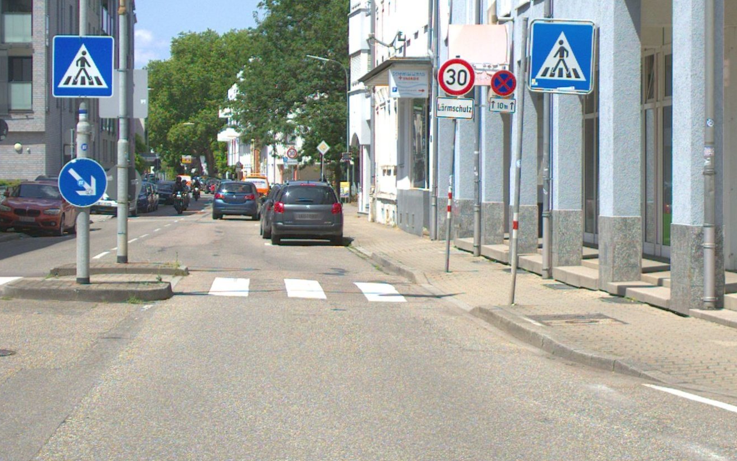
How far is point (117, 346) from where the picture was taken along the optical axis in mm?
17448

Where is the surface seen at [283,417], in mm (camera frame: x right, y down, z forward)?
(-554, 1206, 12445)

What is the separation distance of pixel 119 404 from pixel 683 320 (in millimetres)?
8632

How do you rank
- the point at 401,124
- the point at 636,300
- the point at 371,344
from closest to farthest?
the point at 371,344 → the point at 636,300 → the point at 401,124

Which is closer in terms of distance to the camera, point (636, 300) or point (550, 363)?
point (550, 363)

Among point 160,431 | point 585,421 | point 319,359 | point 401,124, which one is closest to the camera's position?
point 160,431

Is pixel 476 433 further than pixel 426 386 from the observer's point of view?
No

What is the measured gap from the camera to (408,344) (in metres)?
18.2

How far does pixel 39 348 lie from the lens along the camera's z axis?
16996 mm

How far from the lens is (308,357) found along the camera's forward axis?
16.6 m

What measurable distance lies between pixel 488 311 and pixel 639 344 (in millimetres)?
6550

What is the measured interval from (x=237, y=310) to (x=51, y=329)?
147 inches

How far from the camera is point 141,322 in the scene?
20289mm

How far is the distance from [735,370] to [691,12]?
9.30 meters

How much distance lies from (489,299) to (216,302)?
405cm

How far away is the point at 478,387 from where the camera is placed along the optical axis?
47.5ft

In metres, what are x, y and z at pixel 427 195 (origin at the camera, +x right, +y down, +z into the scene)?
(1.53, -0.91, 49.58)

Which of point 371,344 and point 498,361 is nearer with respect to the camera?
point 498,361

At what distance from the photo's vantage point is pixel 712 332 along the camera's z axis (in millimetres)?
18167

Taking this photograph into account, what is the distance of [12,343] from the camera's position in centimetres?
1757

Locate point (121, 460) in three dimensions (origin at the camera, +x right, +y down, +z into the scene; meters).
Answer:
(-1.34, 1.24, 10.41)

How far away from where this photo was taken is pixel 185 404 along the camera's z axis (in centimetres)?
1315

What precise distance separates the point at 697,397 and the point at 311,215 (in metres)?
30.3
